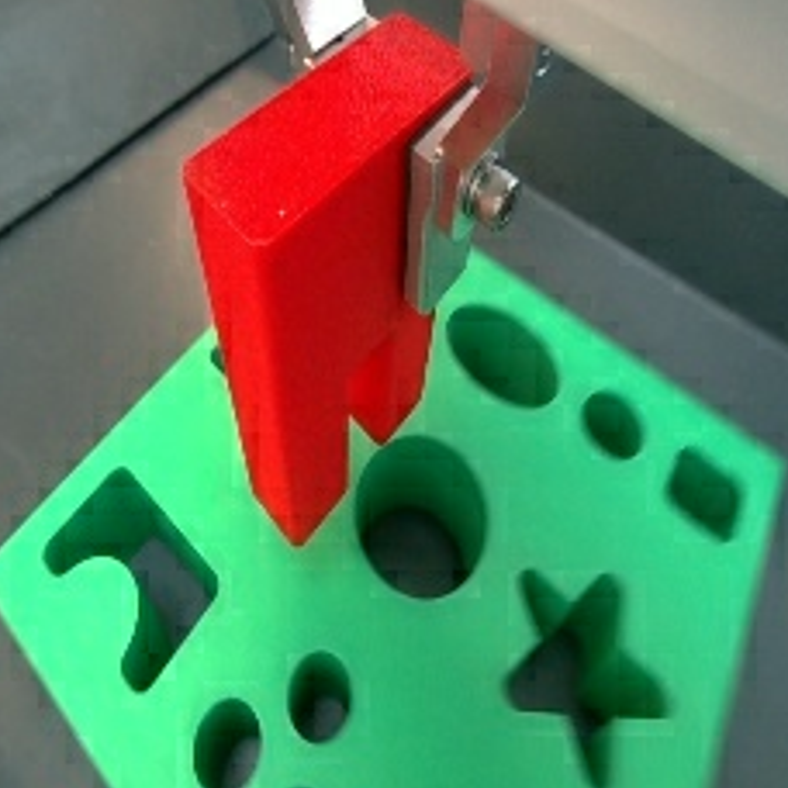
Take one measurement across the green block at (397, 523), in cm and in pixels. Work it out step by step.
Actual size: about 29.4 cm
Edges: (25, 523), (772, 523)
Apparent size = 772 - 25 = 747 px
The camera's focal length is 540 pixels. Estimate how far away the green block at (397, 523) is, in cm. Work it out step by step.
Depth = focal length * actual size / apparent size = 540 * 29.4 / 747 = 21.3 cm
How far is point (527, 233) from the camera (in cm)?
36.5
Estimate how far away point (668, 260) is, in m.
0.341
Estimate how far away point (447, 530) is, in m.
0.257
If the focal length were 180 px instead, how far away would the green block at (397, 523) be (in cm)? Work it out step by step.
Depth = focal length * actual size / apparent size = 180 * 29.4 / 747 = 7.1 cm
